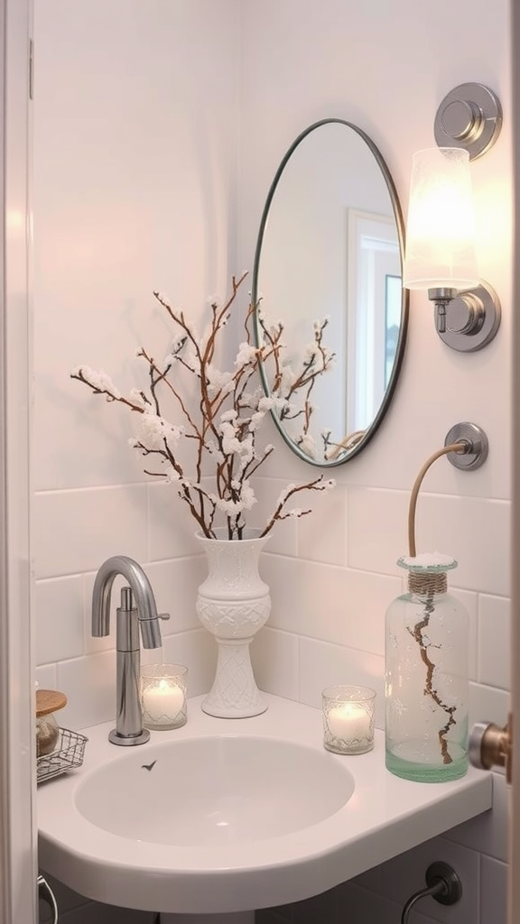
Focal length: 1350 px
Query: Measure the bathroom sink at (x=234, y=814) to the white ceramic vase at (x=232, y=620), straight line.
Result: approximately 0.24 m
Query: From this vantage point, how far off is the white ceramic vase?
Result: approximately 1.73 m
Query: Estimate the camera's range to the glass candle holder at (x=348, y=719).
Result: approximately 1.62 m
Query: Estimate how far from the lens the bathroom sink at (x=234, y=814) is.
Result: approximately 1.66 m
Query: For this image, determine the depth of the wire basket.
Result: approximately 1.60 m
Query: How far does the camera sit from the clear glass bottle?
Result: approximately 1.56 m
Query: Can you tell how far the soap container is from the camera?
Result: approximately 1.56 m
